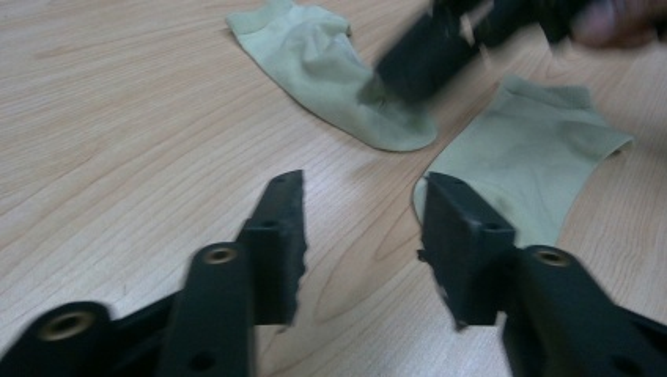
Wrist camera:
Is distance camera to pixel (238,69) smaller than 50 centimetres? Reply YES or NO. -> YES
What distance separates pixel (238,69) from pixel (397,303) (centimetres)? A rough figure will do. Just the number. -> 18
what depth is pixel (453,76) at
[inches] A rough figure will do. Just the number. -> 6
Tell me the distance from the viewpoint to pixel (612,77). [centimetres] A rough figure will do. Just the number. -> 30
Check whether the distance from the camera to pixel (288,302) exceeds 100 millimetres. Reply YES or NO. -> NO
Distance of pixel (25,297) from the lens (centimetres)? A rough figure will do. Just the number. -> 13
